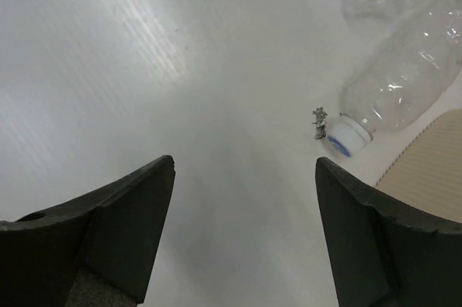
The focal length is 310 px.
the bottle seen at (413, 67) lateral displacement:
138 millimetres to the right
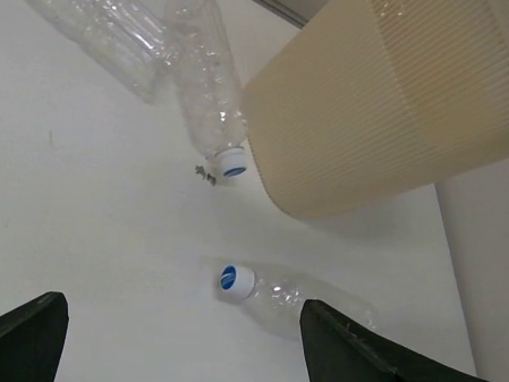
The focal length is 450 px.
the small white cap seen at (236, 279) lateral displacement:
40 millimetres to the right
